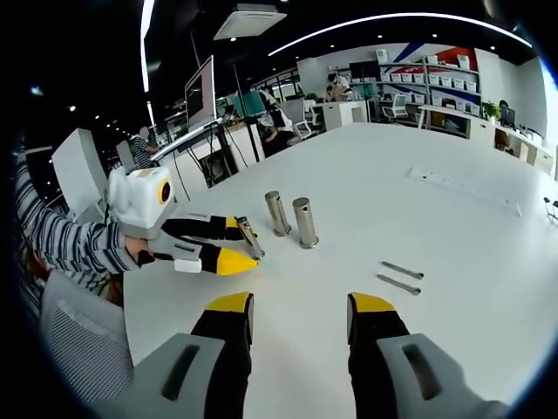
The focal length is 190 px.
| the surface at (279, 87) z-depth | 4.613 m |
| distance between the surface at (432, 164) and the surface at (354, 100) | 3.775 m |
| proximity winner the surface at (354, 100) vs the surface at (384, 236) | the surface at (384, 236) |
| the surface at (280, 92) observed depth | 4.678 m |
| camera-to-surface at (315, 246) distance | 0.234 m |
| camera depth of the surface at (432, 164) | 0.352 m |
